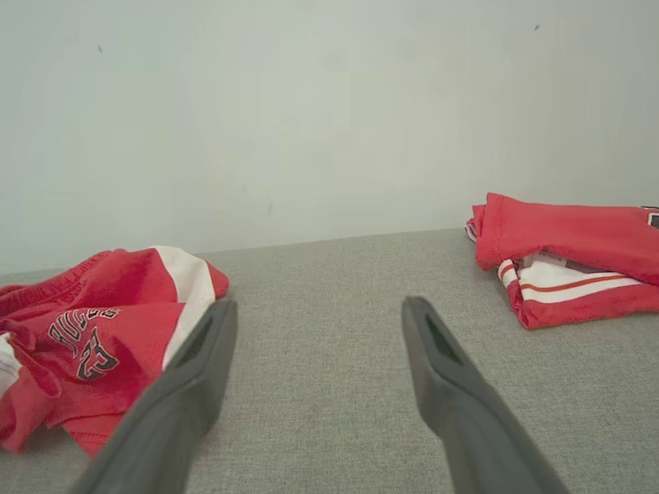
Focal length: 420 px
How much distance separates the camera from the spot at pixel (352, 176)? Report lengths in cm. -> 61.9 cm.
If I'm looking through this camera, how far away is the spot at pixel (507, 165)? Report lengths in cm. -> 60.0 cm.
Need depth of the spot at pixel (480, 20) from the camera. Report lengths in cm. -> 54.2 cm.
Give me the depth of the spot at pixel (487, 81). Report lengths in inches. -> 22.2 in.
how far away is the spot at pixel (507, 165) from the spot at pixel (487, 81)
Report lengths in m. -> 0.117 m.
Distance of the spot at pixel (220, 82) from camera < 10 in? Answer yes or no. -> No.
